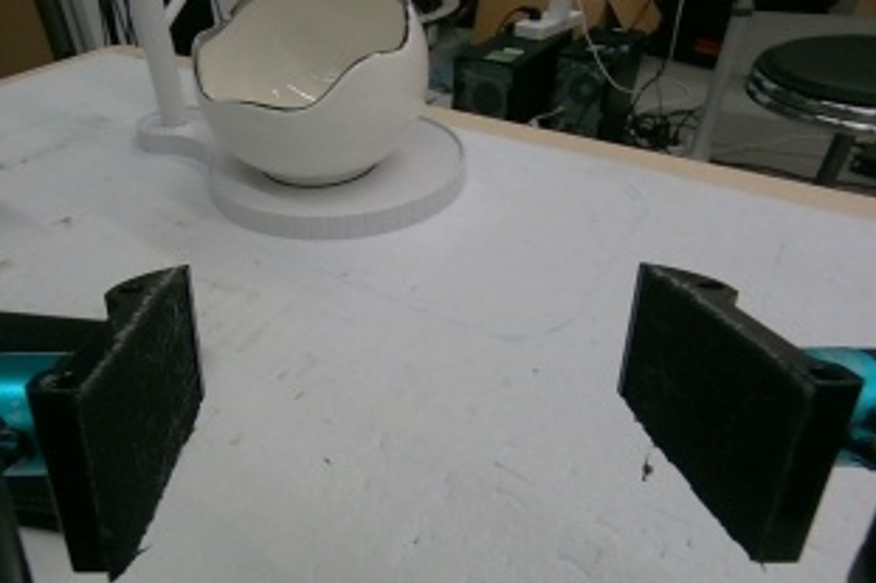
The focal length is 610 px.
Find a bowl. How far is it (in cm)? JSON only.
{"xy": [311, 69], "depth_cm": 40.2}
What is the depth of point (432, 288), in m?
0.306
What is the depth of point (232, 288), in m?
0.314
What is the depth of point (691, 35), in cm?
242.6
